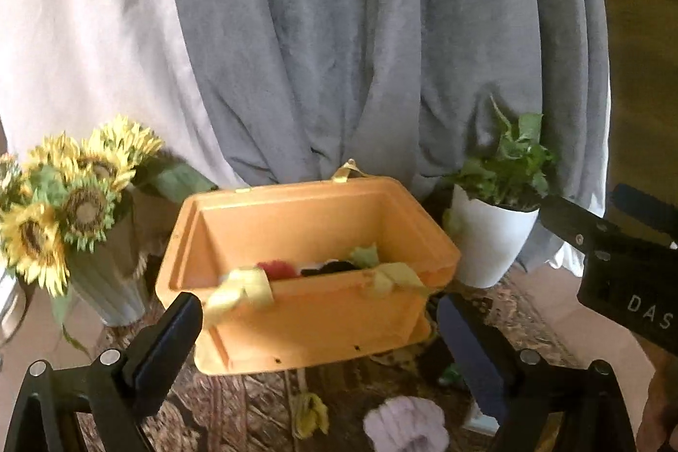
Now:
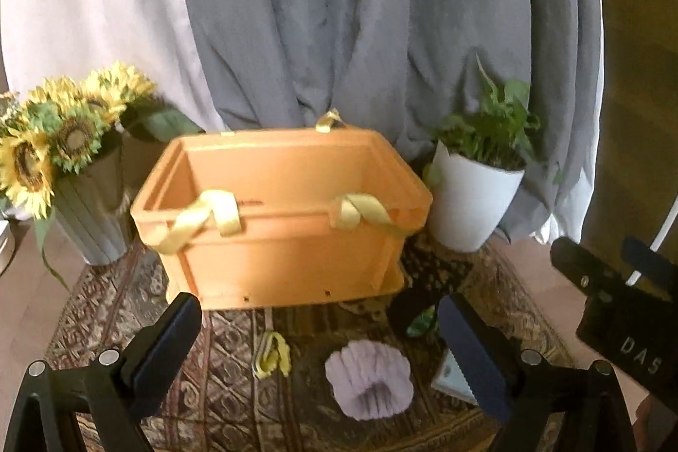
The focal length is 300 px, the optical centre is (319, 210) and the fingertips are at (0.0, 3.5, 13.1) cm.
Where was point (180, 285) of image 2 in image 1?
[210, 354]
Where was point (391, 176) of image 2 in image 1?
[414, 229]
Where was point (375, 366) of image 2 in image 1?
[414, 422]
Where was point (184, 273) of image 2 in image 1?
[215, 344]
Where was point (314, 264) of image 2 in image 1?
[343, 325]
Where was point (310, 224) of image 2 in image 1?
[341, 294]
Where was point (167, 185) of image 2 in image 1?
[187, 253]
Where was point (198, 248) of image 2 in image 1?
[229, 322]
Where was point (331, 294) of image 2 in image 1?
[361, 349]
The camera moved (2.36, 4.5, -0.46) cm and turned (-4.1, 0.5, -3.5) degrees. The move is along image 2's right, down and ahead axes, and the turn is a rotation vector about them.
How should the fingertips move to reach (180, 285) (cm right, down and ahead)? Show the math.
Same point in image 1: (210, 354)
Lens distortion: too large to triangulate
Estimated depth ≈ 30.4 cm
Right of the camera ≈ -15.8 cm
Down from the camera ≈ 8.5 cm
From the fingertips = (right, down, depth) − fingertips = (-15.8, 8.5, 30.4) − (0.0, 3.5, 13.1) = (-15.8, 5.0, 17.3) cm
Would the fingertips close on that exact spot? no
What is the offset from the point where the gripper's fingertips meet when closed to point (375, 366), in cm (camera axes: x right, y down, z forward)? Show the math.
Same point in image 1: (414, 422)
Lens distortion: too large to triangulate
Estimated depth ≈ 21.7 cm
Right of the camera ≈ 4.5 cm
Down from the camera ≈ 12.6 cm
From the fingertips = (right, down, depth) − fingertips = (4.5, 12.6, 21.7) − (0.0, 3.5, 13.1) = (4.5, 9.1, 8.6) cm
Would the fingertips close on that exact spot? no
